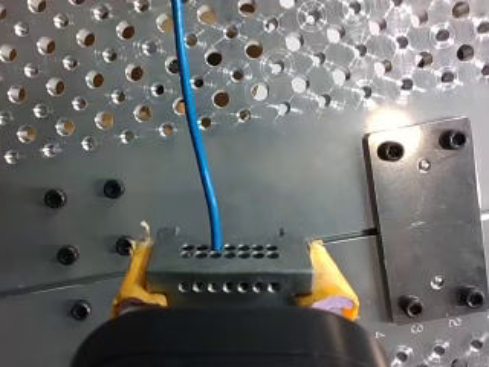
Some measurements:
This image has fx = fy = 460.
- How far should the jaws open to grab the black plate at 425,222? No need to be exact.
- 5 cm
- How much does the black plate at 425,222 measure along its longest side? No need to be exact.
- 10 cm
- The black connector at 228,268 and the black plate at 425,222: which one is nearer to the camera?
- the black connector
